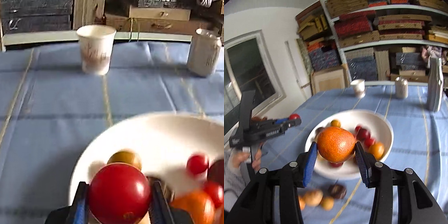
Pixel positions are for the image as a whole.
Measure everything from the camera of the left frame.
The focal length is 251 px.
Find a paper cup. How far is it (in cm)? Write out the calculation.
Location: (96, 49)
Opposite edges: (79, 47), (112, 51)
Size in pixels = √((112 - 79)² + (51 - 47)²) = 33 px
Actual size ≈ 6.1 cm
Depth = focal length · actual size / size in pixels = 251 · 6.1 / 33 = 46.4 cm
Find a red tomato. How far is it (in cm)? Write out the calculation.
Location: (120, 196)
Opposite edges: (88, 195), (151, 195)
Size in pixels = 151 - 88 = 63 px
Actual size ≈ 2.8 cm
Depth = focal length · actual size / size in pixels = 251 · 2.8 / 63 = 11.2 cm
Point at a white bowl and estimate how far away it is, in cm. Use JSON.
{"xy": [163, 128], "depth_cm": 32.5}
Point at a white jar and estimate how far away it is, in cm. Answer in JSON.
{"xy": [203, 51], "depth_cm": 47.1}
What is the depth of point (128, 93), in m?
0.43
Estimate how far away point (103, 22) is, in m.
1.26
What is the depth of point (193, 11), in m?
1.29
